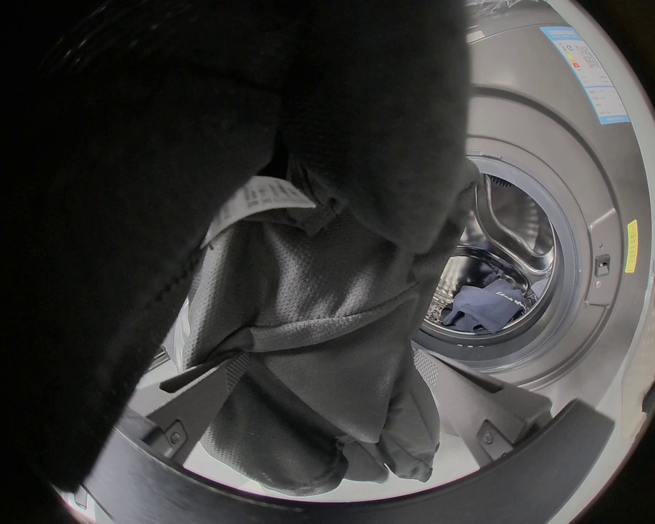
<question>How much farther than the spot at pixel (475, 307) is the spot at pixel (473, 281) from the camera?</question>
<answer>roughly 17.7 cm</answer>
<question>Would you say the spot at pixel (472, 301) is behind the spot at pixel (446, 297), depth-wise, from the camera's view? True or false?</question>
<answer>false</answer>
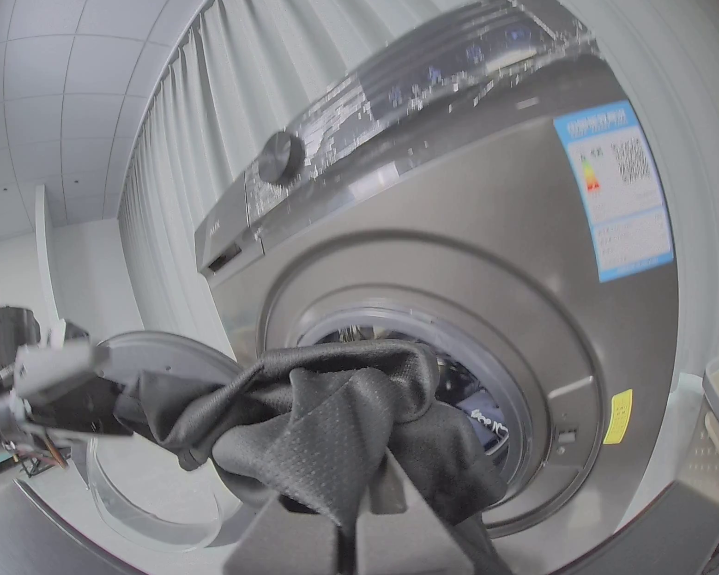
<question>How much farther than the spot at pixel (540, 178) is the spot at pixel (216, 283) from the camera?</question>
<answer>roughly 24.9 cm</answer>
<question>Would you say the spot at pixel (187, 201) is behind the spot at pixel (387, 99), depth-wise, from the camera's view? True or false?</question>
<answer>true</answer>
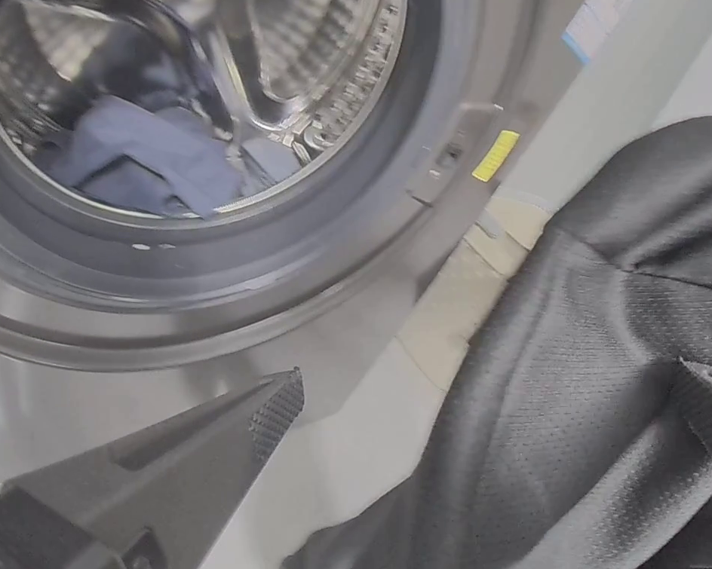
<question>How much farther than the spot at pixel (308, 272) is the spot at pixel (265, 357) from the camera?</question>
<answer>roughly 5.4 cm</answer>
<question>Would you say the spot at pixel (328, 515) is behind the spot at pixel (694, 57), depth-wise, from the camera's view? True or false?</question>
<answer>false</answer>
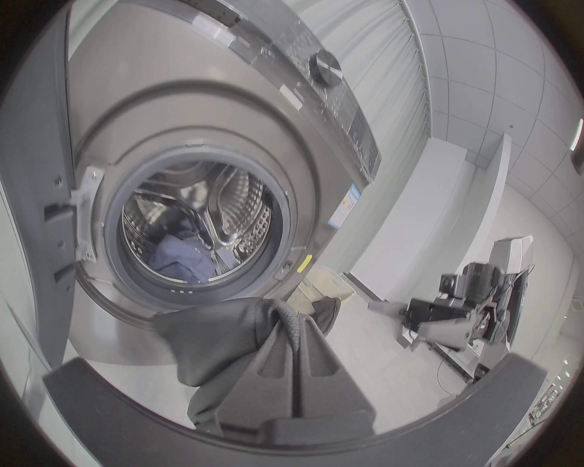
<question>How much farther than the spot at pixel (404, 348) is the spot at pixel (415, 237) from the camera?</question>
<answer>roughly 81.2 cm</answer>
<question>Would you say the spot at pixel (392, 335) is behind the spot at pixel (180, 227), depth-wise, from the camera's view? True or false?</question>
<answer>true</answer>
